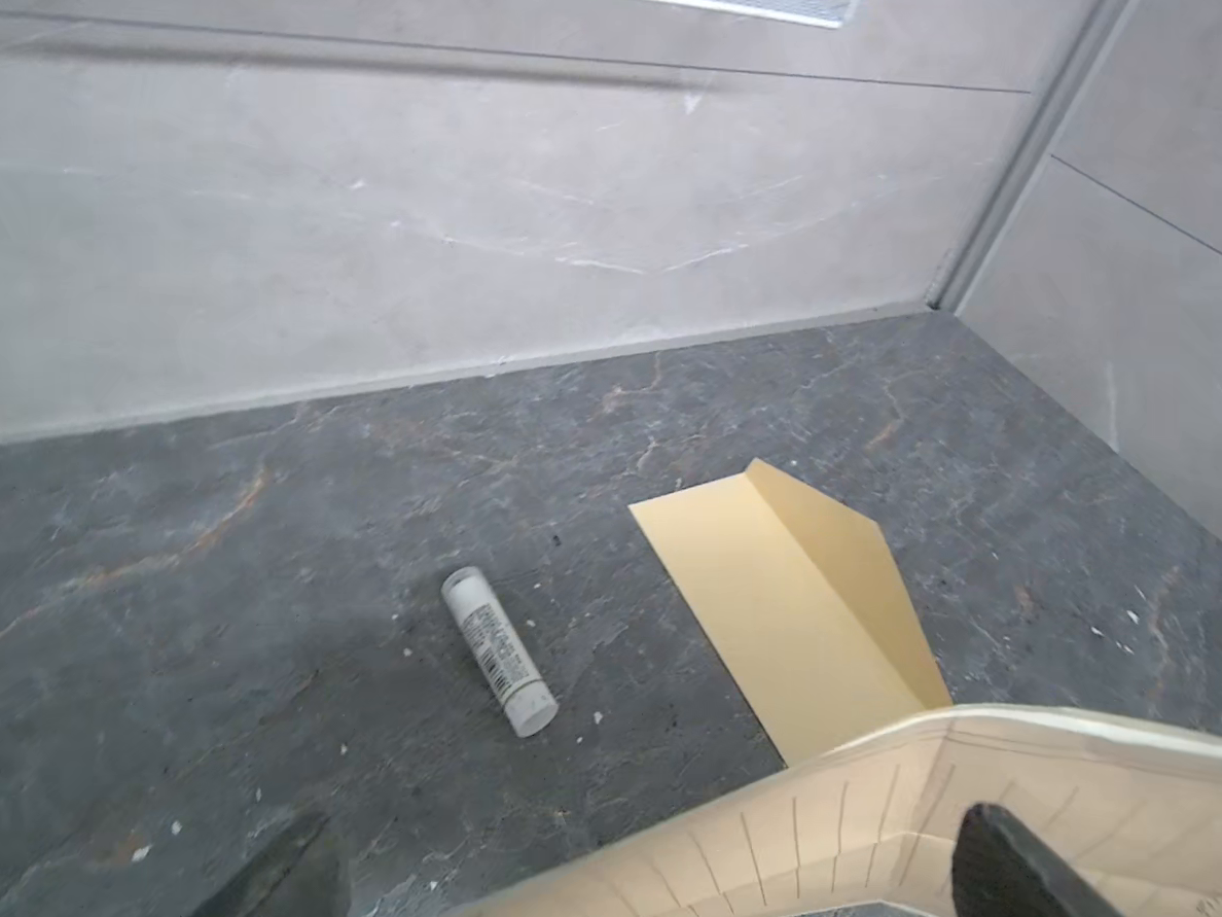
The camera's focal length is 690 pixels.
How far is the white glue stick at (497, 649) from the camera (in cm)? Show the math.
True size ≈ 10.0 cm
Edges: (454, 573), (541, 727)
Size in the image = √((541 − 454)² + (727 − 573)²) = 177 px
Depth = focal length × true size ÷ size in the image = 690 × 10.0 ÷ 177 = 39.0 cm
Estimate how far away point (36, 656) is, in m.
0.352
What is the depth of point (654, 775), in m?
0.378
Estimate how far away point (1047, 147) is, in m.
0.765
